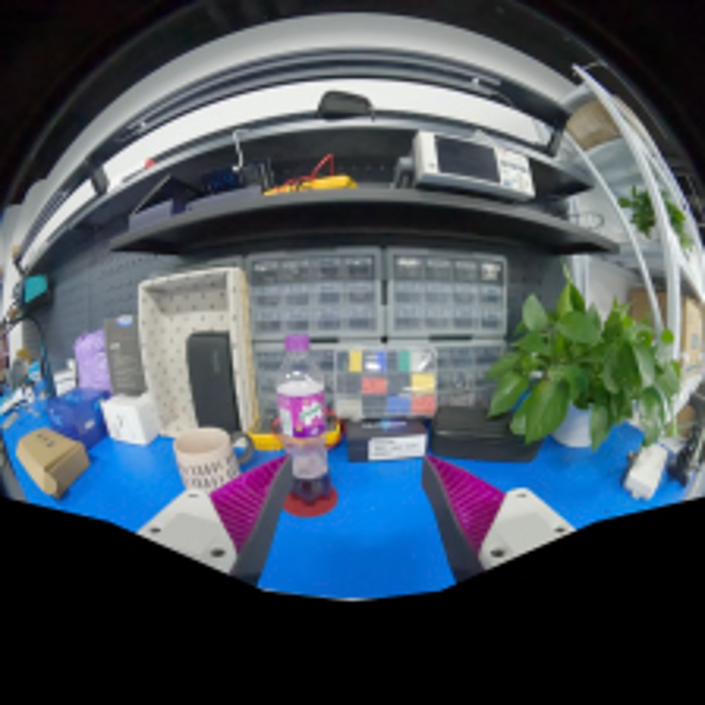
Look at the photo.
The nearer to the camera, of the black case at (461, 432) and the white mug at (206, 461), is the white mug.
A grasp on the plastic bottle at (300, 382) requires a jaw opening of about 5.3 centimetres.
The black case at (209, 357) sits 46.3 centimetres from the camera.
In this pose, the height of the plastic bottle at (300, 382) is 22.9 centimetres.
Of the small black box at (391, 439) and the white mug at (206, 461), the small black box is less tall.
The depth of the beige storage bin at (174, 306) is 51.9 centimetres.
